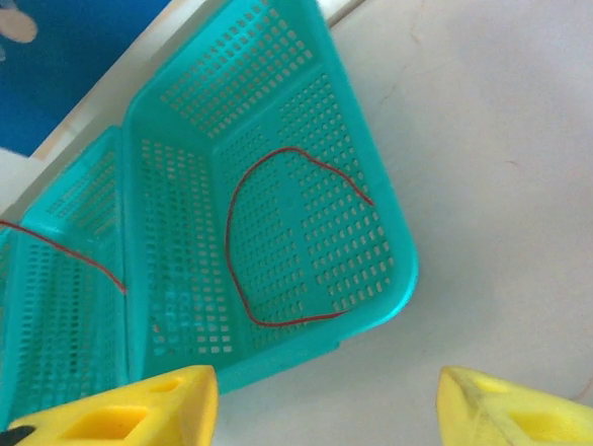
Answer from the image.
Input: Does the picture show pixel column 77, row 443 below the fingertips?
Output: yes
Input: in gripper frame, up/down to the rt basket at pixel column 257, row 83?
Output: 3.2 centimeters up
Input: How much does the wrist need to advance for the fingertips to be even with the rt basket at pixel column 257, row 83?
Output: 41.5 centimeters
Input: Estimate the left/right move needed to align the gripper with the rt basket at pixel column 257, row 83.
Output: 7.9 centimeters to the left
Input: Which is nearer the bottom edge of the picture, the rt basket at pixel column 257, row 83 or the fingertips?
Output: the fingertips
